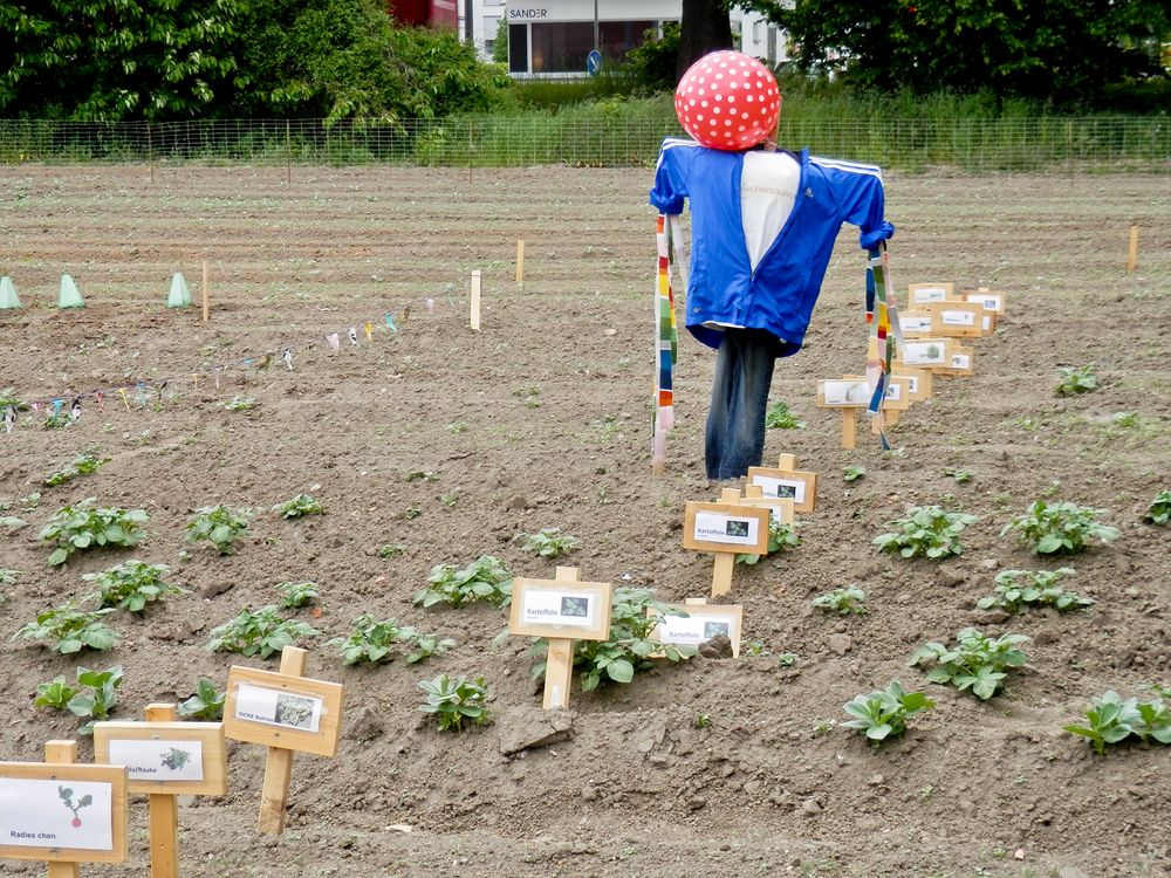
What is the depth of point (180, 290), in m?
14.023
